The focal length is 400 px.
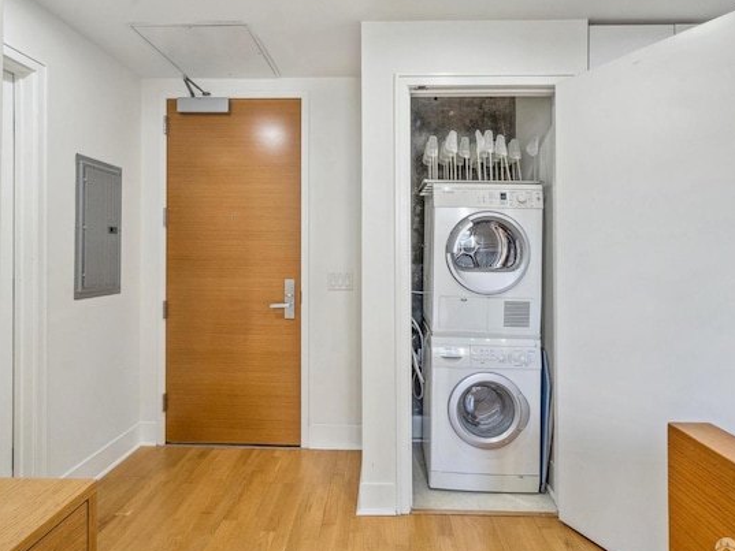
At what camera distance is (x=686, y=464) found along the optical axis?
3.56 feet

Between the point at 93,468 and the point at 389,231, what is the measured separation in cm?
218

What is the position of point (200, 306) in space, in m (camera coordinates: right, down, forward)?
(-1.16, 0.22, 2.83)

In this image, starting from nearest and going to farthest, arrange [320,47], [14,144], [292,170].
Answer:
[14,144], [320,47], [292,170]

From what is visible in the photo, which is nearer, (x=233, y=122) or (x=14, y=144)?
(x=14, y=144)

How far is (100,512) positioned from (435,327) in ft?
6.42

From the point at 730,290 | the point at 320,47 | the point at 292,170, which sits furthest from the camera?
the point at 292,170

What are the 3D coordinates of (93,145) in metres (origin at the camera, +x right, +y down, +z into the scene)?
(-1.59, -0.76, 2.35)

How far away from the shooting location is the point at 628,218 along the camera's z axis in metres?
1.74

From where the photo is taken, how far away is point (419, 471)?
249cm

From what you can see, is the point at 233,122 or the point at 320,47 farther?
the point at 233,122

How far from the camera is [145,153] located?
9.24ft

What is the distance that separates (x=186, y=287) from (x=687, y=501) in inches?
110

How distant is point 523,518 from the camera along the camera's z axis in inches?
80.6

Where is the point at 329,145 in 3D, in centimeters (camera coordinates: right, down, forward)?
(-26, -90, 278)

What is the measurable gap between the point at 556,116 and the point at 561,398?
4.62 ft

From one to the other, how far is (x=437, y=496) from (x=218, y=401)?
1568 mm

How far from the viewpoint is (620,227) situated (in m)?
1.77

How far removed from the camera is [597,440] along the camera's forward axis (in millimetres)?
1840

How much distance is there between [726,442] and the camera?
1.04 meters

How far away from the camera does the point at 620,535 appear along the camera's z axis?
1746 millimetres

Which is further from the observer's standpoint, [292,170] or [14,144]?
[292,170]

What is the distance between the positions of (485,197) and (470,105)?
78 centimetres
